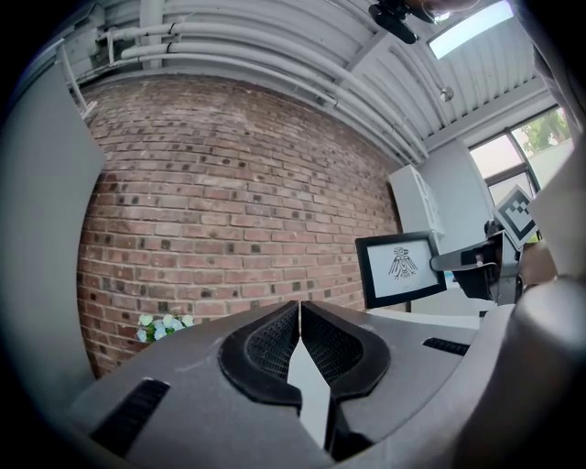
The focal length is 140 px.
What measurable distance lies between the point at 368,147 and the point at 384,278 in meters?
1.704

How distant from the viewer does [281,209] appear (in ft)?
2.171

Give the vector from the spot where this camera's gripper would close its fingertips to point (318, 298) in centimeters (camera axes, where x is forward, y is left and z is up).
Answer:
(53.4, -10.4, -26.3)

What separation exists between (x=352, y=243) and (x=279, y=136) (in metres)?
0.817

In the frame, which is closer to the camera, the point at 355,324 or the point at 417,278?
the point at 355,324

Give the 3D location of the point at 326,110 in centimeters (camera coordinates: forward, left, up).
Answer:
(111.6, -31.3, 125.4)

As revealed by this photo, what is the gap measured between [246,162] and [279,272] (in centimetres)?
55.5

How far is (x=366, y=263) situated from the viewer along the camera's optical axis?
198 millimetres

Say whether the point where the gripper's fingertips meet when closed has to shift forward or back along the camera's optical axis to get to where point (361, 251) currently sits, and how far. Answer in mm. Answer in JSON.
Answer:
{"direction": "forward", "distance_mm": 96}

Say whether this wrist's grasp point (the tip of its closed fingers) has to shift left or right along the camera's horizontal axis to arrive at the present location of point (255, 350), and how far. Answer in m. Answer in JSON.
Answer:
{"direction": "left", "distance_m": 0.028}

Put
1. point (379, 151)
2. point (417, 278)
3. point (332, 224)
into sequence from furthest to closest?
point (379, 151), point (332, 224), point (417, 278)

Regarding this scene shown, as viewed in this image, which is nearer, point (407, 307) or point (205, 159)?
point (205, 159)

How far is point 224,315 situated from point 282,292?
25.2 centimetres

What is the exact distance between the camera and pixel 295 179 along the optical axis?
0.739m

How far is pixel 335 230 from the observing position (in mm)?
789

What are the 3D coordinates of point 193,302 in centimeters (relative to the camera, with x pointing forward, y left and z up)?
(41.3, 37.4, -25.3)

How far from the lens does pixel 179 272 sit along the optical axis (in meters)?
0.414

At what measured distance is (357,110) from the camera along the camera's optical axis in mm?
1059

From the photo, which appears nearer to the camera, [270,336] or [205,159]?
[270,336]

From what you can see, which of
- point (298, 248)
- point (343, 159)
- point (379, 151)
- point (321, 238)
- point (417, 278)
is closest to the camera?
point (417, 278)

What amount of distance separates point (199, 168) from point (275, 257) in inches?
21.04

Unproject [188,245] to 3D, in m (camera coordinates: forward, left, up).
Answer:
(0.450, 0.406, -0.042)

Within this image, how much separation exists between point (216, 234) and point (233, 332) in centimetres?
52.9

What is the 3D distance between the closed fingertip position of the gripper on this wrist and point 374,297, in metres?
0.136

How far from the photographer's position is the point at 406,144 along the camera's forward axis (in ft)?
4.433

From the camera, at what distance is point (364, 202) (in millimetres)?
994

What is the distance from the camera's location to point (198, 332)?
5.7cm
